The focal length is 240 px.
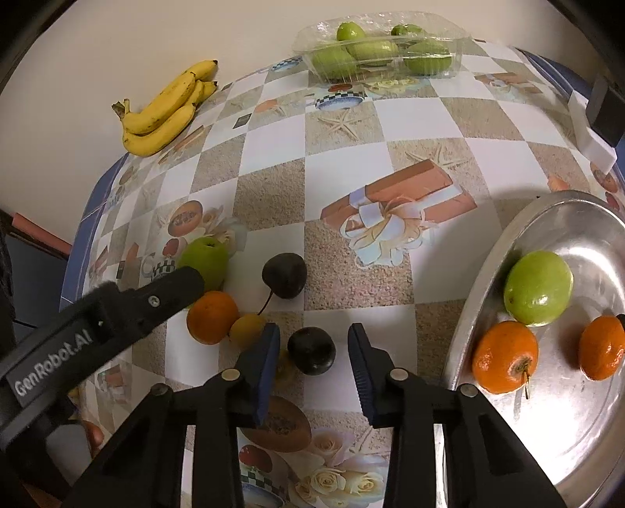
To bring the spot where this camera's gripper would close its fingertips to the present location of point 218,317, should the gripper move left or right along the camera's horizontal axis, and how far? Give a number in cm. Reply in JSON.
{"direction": "left", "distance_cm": 5.7}

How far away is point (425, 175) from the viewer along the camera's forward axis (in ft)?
0.469

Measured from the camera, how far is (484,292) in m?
0.085

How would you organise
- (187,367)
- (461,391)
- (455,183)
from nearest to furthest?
(461,391) → (455,183) → (187,367)

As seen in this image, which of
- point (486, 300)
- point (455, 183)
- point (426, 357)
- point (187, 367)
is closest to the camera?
point (486, 300)

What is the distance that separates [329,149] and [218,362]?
18.5 cm

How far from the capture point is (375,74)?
19.0cm

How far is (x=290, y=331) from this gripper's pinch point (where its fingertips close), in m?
0.022

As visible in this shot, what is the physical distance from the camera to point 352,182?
0.160 m

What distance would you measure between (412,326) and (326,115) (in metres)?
0.191

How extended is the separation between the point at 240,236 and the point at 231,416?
0.142 metres

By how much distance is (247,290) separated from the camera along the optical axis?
164 mm

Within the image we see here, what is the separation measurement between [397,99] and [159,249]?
28.0 cm

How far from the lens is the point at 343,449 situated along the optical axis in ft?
0.363

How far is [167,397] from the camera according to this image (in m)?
0.062

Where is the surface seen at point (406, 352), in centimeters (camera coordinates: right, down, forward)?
(5.2, 4.6, 11.9)

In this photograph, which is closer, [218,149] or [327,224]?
[327,224]

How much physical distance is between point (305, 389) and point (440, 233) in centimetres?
12.5

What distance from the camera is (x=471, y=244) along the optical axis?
0.396ft

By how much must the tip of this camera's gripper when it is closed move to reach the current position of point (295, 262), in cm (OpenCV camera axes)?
(-1.0, -4.0, 1.2)

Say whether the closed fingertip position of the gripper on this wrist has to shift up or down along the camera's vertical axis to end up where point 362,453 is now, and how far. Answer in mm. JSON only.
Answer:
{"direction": "down", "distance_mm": 71}

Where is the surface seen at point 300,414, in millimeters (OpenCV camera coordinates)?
(-7, 89, 127)

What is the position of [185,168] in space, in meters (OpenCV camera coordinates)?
(-0.154, -0.123, 0.246)

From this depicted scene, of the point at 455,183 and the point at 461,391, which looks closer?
the point at 461,391

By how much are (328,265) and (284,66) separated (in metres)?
0.328

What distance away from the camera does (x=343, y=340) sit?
0.435 feet

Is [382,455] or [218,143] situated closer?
[382,455]
